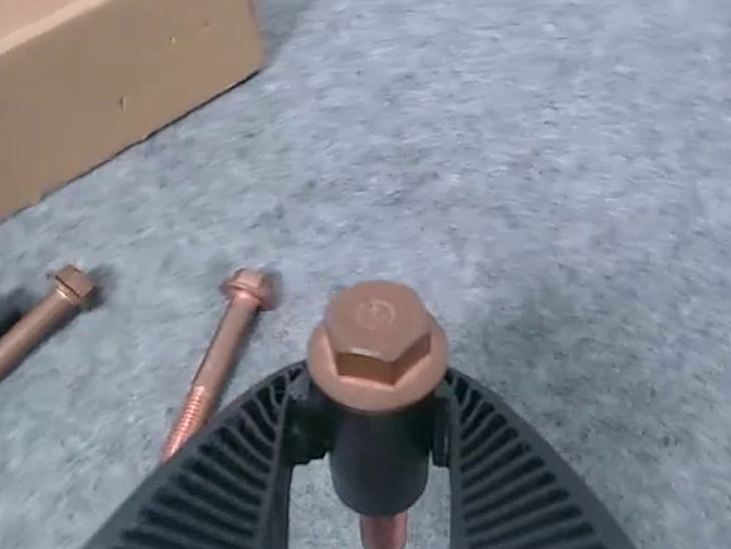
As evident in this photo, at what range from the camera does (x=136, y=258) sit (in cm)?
28.0

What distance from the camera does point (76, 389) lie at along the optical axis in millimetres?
252

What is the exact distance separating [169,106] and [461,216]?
140 millimetres

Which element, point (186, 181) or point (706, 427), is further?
point (186, 181)

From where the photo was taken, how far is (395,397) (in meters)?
0.11

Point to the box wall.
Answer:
(90, 63)

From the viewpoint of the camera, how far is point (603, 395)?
0.23 metres

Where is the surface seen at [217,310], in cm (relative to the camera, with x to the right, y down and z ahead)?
(-5.6, 1.4, 26.4)

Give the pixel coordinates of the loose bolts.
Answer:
(14,347)

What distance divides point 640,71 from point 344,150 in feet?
0.48

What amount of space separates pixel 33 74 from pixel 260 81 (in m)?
0.10

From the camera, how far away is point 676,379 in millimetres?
232

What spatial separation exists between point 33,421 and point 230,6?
0.18m

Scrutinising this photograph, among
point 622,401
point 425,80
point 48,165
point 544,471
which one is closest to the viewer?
point 544,471

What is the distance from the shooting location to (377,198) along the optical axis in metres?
0.28

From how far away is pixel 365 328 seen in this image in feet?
0.36

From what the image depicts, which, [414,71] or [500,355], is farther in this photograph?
[414,71]

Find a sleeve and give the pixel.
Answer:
(380, 462)

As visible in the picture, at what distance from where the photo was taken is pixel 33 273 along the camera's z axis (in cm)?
28.1

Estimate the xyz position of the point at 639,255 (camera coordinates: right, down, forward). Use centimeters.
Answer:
(10.7, -0.8, 25.8)
